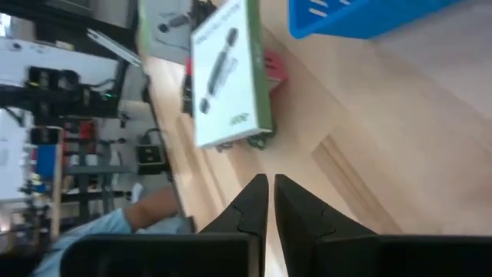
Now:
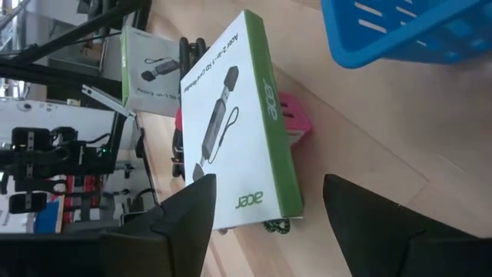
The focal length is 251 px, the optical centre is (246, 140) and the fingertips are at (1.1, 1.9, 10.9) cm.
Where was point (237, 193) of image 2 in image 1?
[231, 115]
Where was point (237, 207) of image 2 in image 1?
[231, 124]
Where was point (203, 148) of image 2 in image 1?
[208, 86]
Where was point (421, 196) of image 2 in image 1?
[343, 123]
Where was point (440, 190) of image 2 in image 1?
[352, 119]
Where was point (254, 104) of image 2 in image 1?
[245, 56]
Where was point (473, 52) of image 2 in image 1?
[375, 32]
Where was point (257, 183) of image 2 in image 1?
[244, 108]
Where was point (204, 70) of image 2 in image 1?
[212, 28]
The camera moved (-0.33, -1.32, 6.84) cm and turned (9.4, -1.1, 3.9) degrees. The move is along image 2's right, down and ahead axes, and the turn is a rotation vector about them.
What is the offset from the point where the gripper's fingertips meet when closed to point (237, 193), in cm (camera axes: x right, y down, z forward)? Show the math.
Same point in image 1: (231, 115)
Lens distortion: small
Without the rotation = (231, 115) rotated by (-9.4, 1.1, -3.9) degrees = (236, 157)
Disparity in y = 157 - 193 = -36 px
Pixels from centre = 157 - 140 = 17 px
Depth = (focal length * move down - pixels from centre * move ahead) / disparity = (251 * (-1.32) - 17 * 6.84) / (-36) = (-331.32 - 116.28) / (-36) = -447.6 / (-36) = 12.4 cm
Right of the camera = (x - centre x) * depth / focal length = (237 - 246) * 12.4 / 251 = -0.4 cm
Down from the camera = (y - centre y) * depth / focal length = (193 - 140) * 12.4 / 251 = 2.6 cm
From the fingertips = (right, down, depth) - fingertips = (-0.4, 2.6, 12.4) - (1.1, 1.9, 10.9) = (-1.5, 0.7, 1.5) cm
If I closed now, would that point be between the fingertips? maybe
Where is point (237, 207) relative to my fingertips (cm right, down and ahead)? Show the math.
Same point in image 1: (231, 124)
Lens distortion: small
Without the rotation = (231, 124) rotated by (-9.4, 1.1, -3.9) degrees = (236, 166)
Disparity in y = 166 - 207 = -41 px
Pixels from centre = 166 - 140 = 26 px
Depth = (focal length * move down - pixels from centre * move ahead) / disparity = (251 * (-1.32) - 26 * 6.84) / (-41) = (-331.32 - 177.84) / (-41) = -509.16 / (-41) = 12.4 cm
Right of the camera = (x - centre x) * depth / focal length = (237 - 246) * 12.4 / 251 = -0.4 cm
Down from the camera = (y - centre y) * depth / focal length = (207 - 140) * 12.4 / 251 = 3.3 cm
From the fingertips = (right, down, depth) - fingertips = (-0.4, 3.3, 12.4) - (1.1, 1.9, 10.9) = (-1.5, 1.4, 1.5) cm
If I closed now, would that point be between the fingertips? no
